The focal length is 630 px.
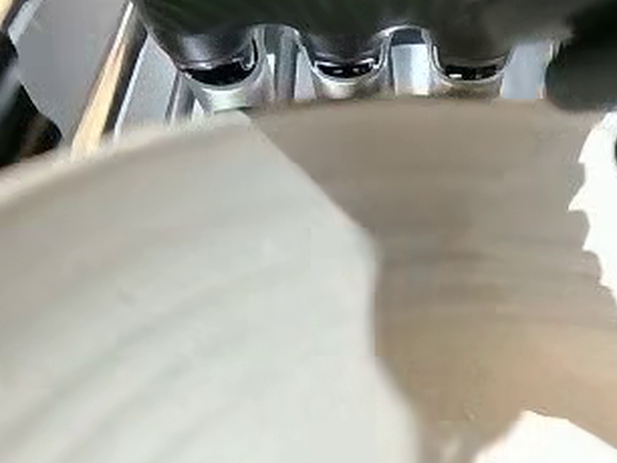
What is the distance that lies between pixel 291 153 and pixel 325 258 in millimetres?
21

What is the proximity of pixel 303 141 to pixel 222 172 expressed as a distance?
0.016 m

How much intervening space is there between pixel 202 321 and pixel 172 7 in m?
0.056

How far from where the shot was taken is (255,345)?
0.413 ft

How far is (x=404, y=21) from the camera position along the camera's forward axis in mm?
84

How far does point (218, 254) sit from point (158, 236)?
0.036 ft

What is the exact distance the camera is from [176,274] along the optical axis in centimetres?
12.3

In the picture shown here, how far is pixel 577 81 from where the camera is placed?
0.211ft

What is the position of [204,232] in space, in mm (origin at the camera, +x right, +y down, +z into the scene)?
(-19, 1, 124)

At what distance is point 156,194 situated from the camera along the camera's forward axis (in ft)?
0.396

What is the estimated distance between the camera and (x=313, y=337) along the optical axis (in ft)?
0.423

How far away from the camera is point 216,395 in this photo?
12.3cm

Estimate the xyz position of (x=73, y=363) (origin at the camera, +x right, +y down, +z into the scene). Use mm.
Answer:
(-43, 24, 119)

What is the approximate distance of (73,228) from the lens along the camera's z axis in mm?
118

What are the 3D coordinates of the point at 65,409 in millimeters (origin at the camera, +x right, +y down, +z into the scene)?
(-44, 32, 117)

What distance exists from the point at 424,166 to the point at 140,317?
6.1cm

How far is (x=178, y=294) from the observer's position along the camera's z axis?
0.123 meters
